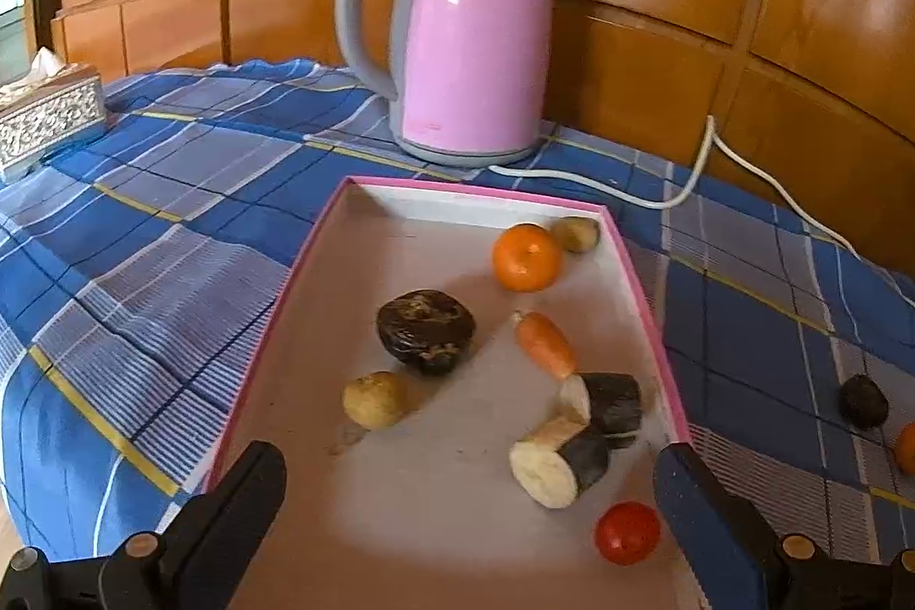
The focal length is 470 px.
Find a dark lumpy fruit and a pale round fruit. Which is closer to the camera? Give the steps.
Dark lumpy fruit: pixel (427, 330), depth ~ 22.0 cm
Pale round fruit: pixel (376, 399), depth ~ 19.1 cm
Depths: 19.1 < 22.0
Answer: pale round fruit
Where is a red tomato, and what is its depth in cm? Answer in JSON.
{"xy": [627, 531], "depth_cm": 15.6}
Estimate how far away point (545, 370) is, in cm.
24.1
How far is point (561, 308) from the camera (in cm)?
28.0
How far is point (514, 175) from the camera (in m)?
0.40
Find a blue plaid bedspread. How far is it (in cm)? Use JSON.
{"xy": [98, 295], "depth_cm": 24.1}
